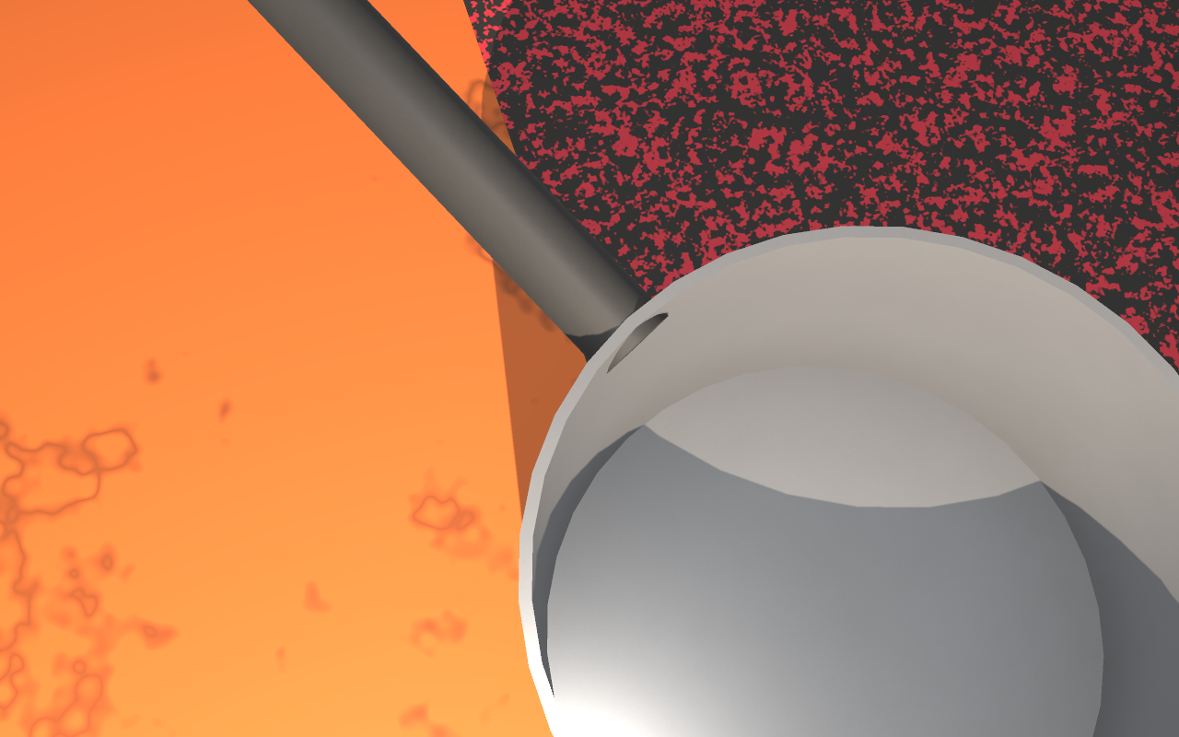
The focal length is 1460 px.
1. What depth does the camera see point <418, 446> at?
Approx. 43.5 cm.
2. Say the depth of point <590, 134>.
Approx. 46.8 cm.
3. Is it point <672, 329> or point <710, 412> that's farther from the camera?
Point <710, 412>.
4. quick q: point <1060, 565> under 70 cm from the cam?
Yes.
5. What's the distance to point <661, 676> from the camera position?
Approx. 41.0 cm.
